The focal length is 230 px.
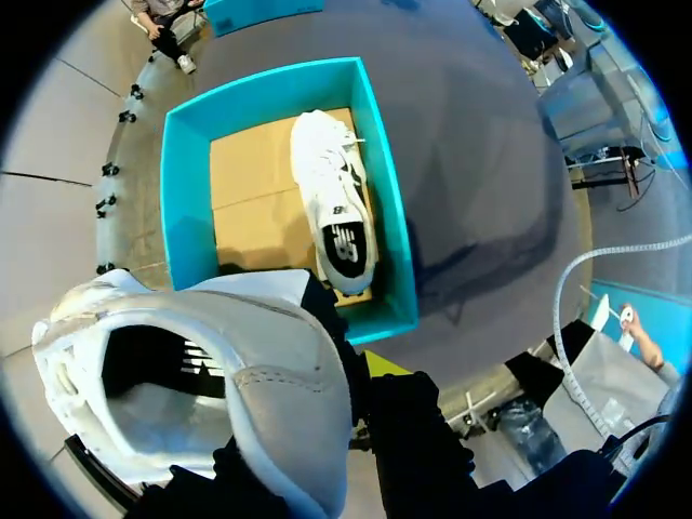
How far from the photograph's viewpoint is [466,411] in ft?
4.256

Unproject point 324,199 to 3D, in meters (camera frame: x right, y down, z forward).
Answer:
(-0.023, -0.080, 0.270)

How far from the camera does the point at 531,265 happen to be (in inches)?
15.96

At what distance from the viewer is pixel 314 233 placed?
0.280 meters

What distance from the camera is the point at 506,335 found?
16.48 inches

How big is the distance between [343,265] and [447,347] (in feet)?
0.922

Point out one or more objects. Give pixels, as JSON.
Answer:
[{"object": "white lace-up shoe", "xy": [217, 369]}]

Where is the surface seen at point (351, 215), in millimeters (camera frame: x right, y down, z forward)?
(9, -59, 271)

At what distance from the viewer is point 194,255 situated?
292 mm

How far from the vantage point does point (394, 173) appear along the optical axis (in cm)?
23.8

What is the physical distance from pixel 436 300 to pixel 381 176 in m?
0.251

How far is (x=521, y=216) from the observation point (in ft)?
1.290

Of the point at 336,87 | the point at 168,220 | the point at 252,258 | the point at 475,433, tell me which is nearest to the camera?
the point at 168,220

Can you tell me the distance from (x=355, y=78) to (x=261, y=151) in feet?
0.675

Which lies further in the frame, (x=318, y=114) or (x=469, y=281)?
(x=469, y=281)

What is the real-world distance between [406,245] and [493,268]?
28.6 centimetres

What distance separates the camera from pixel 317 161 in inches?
11.05

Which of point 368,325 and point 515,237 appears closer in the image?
point 368,325
